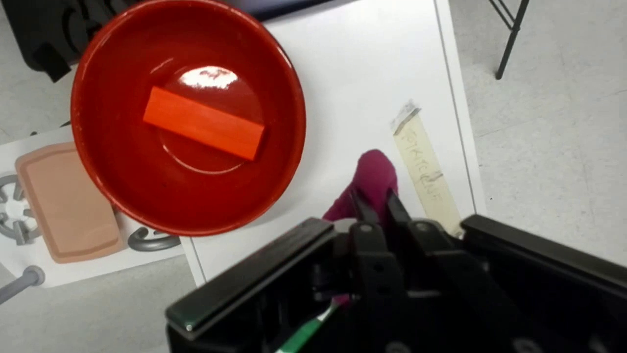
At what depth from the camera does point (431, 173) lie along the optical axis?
0.957 ft

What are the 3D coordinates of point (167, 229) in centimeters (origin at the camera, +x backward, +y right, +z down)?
(-25.2, -10.1, 3.7)

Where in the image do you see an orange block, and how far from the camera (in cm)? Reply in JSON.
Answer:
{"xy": [203, 122], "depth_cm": 27.2}

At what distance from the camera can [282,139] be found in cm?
27.1

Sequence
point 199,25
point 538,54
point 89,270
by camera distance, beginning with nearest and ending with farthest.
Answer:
point 199,25 → point 89,270 → point 538,54

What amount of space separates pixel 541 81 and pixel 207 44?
1.14 meters

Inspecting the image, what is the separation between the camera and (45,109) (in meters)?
1.15

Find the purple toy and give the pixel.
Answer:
(375, 169)

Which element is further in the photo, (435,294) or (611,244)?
(611,244)

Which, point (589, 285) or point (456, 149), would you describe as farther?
point (456, 149)

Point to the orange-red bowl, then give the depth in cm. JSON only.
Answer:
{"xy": [284, 162], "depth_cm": 26.2}

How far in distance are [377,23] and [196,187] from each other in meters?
0.19

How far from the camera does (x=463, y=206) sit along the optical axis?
295 mm

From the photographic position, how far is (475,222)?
0.411 ft

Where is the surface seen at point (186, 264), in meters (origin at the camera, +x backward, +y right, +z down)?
(-1.220, -0.427, 0.301)

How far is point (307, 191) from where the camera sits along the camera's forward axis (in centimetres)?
30.2

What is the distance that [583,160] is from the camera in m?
1.12

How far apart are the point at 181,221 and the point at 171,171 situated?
44 mm

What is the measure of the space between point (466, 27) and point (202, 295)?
3.827ft

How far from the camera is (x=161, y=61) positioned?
0.27m
